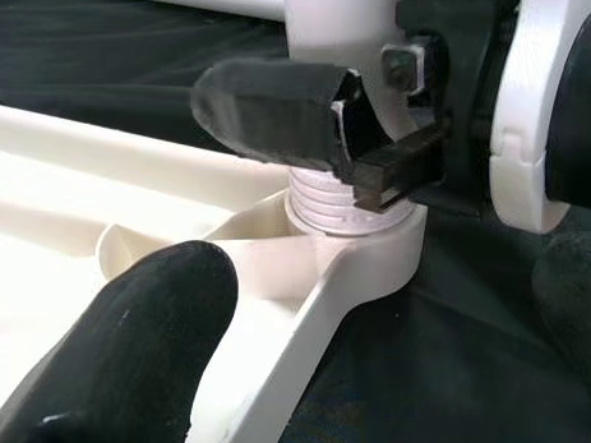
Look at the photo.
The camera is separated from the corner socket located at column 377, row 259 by 8 inches.
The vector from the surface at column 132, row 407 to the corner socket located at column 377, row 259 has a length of 6 inches.
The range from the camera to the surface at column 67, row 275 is 9 inches.
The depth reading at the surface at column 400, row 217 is 7 inches.
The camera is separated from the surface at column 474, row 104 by 4 inches.
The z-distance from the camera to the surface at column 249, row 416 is 6 inches.
